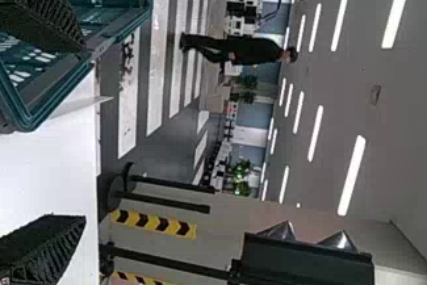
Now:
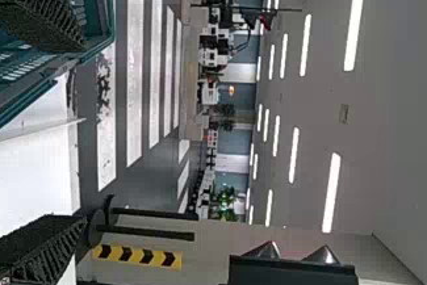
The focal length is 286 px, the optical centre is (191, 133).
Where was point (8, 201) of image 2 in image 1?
[34, 184]
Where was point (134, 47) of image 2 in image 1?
[160, 13]
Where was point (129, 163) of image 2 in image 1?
[149, 132]
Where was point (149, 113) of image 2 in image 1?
[171, 83]
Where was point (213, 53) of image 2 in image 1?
[240, 21]
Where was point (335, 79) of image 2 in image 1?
[370, 56]
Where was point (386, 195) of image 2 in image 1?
[412, 183]
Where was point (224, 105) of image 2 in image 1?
[246, 77]
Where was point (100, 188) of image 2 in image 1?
[120, 155]
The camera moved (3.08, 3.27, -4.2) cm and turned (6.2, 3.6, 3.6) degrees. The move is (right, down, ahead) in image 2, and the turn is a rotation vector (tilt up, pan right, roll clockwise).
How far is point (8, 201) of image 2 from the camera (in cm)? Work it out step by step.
Same point in image 1: (34, 184)
Lens distortion: small
Without the rotation = (34, 184) rotated by (-6.2, -3.6, -3.6) degrees = (10, 230)
Parallax in y = 230 - 201 = 29 px
Pixels from centre = 230 - 133 = 97 px
Depth = (focal length · move down - pixels from centre · move ahead) / parallax = (286 · 3.27 - 97 · (-4.2)) / 29 = (935.22 - (-407.4)) / 29 = 1342.62 / 29 = 46.3 cm
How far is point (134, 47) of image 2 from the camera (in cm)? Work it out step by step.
Same point in image 1: (160, 13)
Lens distortion: small
Without the rotation = (160, 13) rotated by (-6.2, -3.6, -3.6) degrees = (137, 50)
Parallax in x = 137 - 134 = 3 px, too small to triangulate
Depth by eye ≈ 324.8 cm
